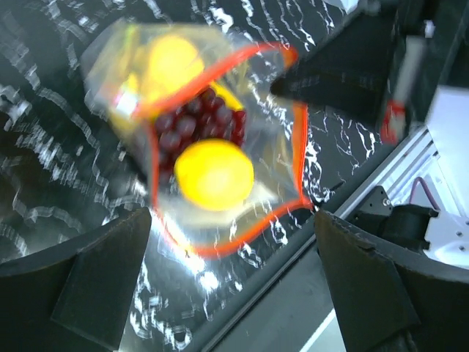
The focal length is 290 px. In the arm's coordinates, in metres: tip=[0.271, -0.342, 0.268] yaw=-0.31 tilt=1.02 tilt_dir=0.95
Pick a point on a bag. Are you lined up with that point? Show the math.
Bag: at (166, 84)
Where the gripper would land if lowered straight down: (147, 205)
Offset right in the picture ≈ -0.009 m (as if seen from straight overhead; perspective puts the point's pixel right of the landing spot)
Offset up in the picture ≈ 0.116 m
Picture right, in the arm's axes = (cos(yaw), sin(yaw)) = (cos(-0.31), sin(-0.31)) = (0.952, -0.305)
Picture up, in the arm's axes = (-sin(yaw), cos(yaw)) = (0.305, 0.952)
Move = offset right * picture right + offset up * picture up = -0.009 * (0.952, -0.305) + 0.116 * (0.305, 0.952) = (0.027, 0.113) m
Goal = tip + move = (0.271, -0.342) + (0.027, 0.113) = (0.298, -0.229) m
Distance to move = sqrt(0.027^2 + 0.113^2) = 0.116 m
Lined up (within 0.02 m)? 0.116 >= 0.02, so no
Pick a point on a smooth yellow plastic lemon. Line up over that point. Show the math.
Smooth yellow plastic lemon: at (214, 171)
Where the gripper would land if lowered straight down: (147, 205)
Offset right in the picture ≈ 0.033 m
Offset up in the picture ≈ 0.034 m
Picture right, in the arm's axes = (cos(yaw), sin(yaw)) = (cos(-0.31), sin(-0.31)) = (0.952, -0.305)
Picture up, in the arm's axes = (-sin(yaw), cos(yaw)) = (0.305, 0.952)
Move = offset right * picture right + offset up * picture up = 0.033 * (0.952, -0.305) + 0.034 * (0.305, 0.952) = (0.042, 0.022) m
Goal = tip + move = (0.271, -0.342) + (0.042, 0.022) = (0.313, -0.320) m
Distance to move = sqrt(0.042^2 + 0.022^2) = 0.047 m
Already lined up (within 0.02 m)? 0.047 >= 0.02, so no
